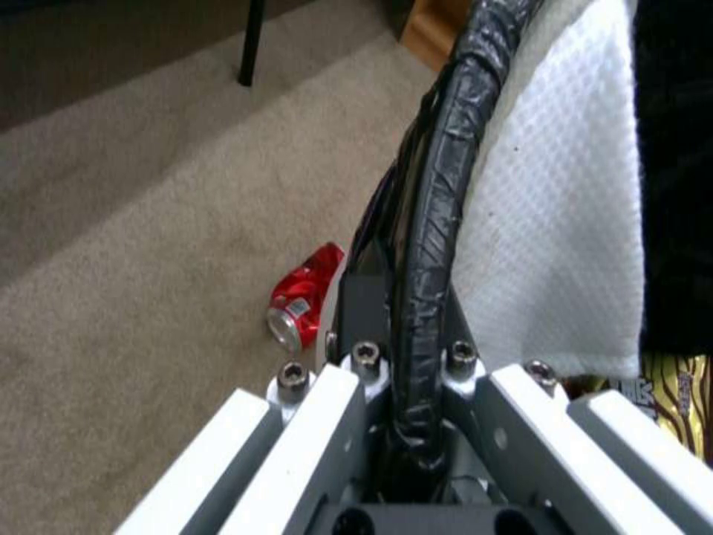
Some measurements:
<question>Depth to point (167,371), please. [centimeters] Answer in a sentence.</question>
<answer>Point (167,371) is at a depth of 38.7 cm.</answer>
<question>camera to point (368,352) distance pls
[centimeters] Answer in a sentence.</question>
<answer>The z-distance from the camera to point (368,352) is 9.4 cm.</answer>
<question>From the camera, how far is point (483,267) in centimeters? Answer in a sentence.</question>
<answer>The z-distance from the camera to point (483,267) is 12.7 cm.</answer>
